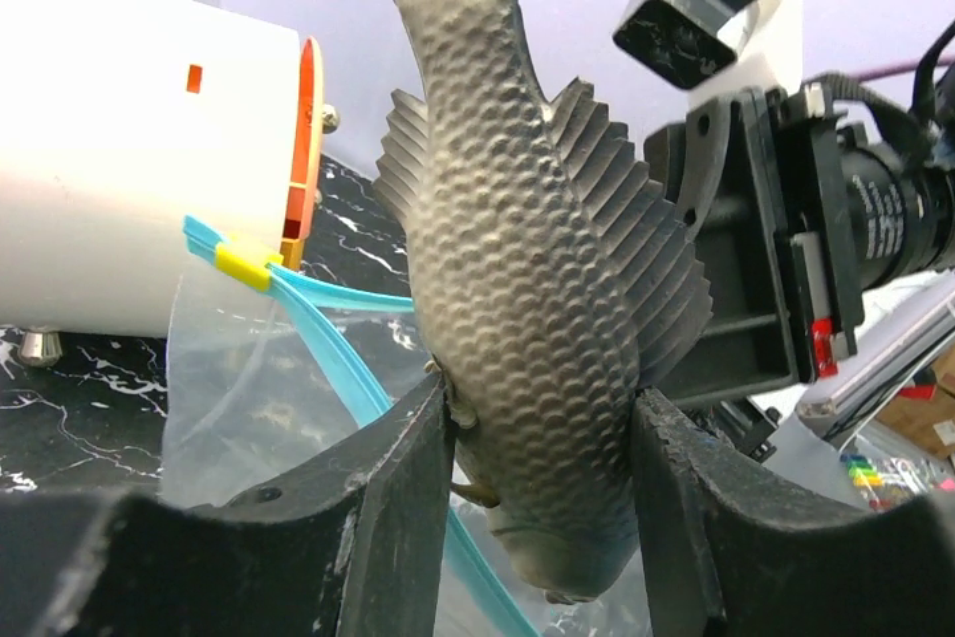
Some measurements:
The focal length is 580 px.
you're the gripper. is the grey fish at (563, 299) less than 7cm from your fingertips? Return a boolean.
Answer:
True
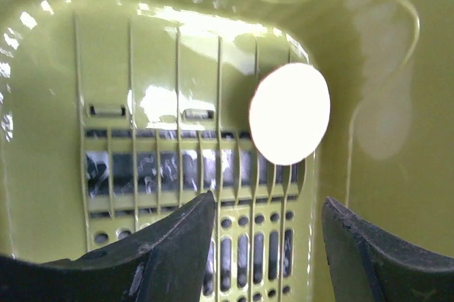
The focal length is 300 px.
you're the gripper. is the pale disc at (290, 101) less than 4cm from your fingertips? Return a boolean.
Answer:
False
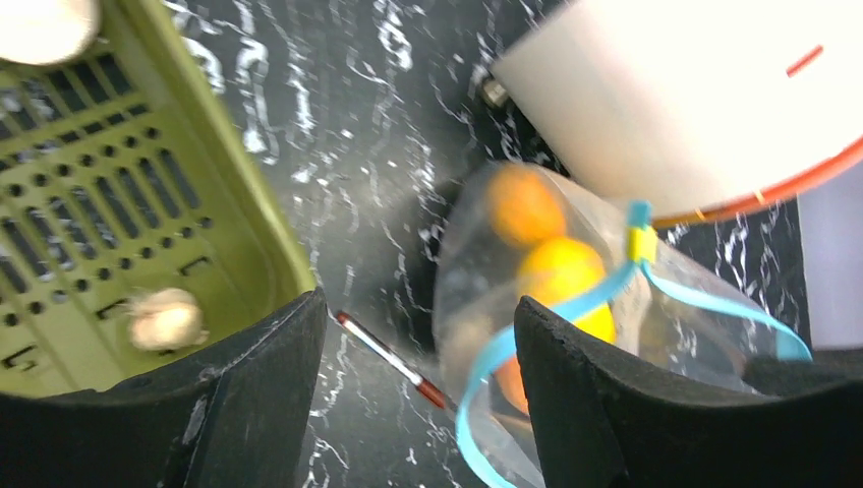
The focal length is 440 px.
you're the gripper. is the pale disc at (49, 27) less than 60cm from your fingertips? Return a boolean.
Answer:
True
